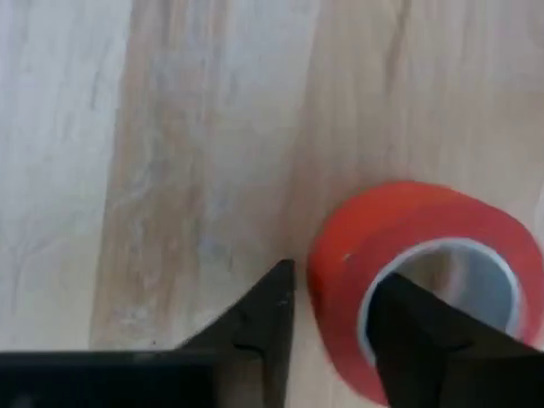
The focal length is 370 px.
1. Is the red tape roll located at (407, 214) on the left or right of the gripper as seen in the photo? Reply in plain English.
From the hand's current position, the red tape roll located at (407, 214) is to the right.
